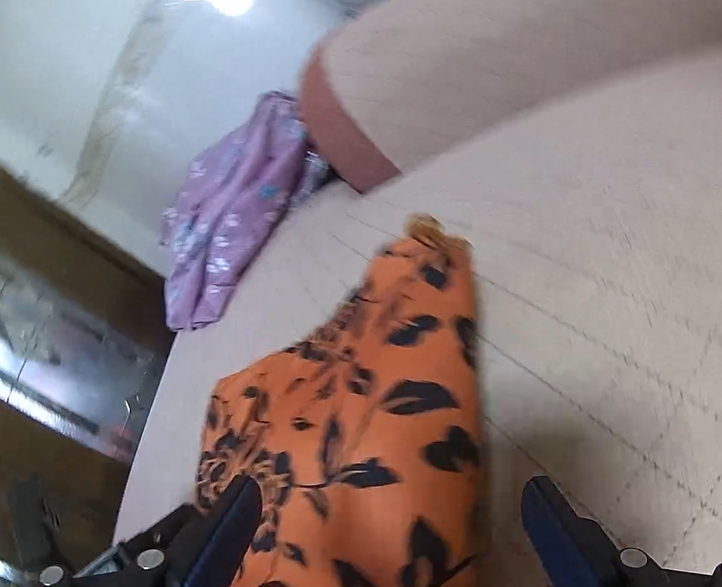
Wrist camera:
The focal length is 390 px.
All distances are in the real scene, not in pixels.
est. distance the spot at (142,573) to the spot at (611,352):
209 mm
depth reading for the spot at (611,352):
166 mm
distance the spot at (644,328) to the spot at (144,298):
1222 mm
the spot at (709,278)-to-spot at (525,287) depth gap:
93 mm
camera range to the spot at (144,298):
1072 mm
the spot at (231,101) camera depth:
728 mm
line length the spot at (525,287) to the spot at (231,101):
747 mm
